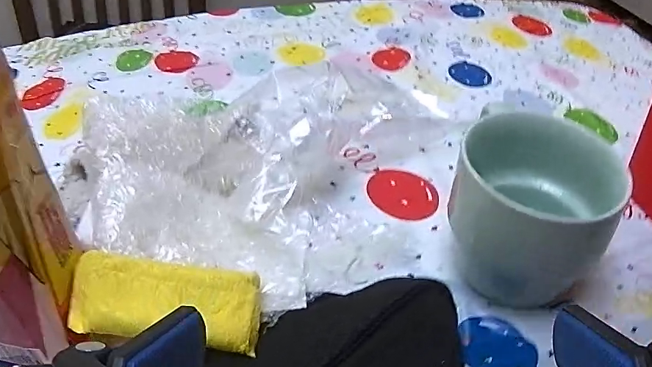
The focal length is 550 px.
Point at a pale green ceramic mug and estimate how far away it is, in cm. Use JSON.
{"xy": [539, 192], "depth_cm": 31.0}
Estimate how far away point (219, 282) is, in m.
0.25
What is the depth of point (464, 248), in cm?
26.8
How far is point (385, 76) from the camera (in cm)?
46.1
